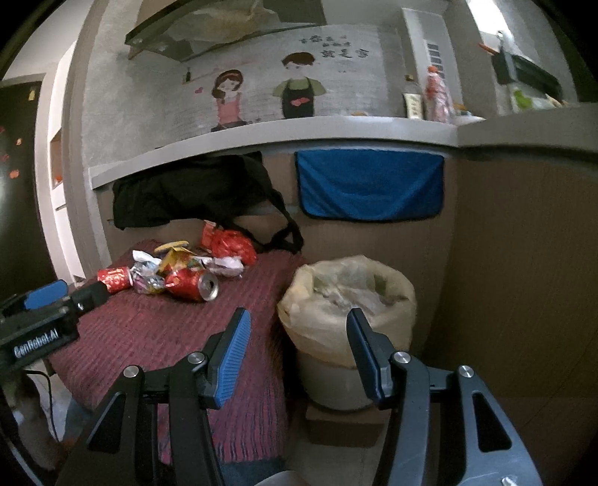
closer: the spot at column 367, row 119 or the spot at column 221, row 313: spot at column 221, row 313
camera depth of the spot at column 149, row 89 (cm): 86
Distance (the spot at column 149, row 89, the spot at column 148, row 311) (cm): 131
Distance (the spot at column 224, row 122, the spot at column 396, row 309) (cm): 119
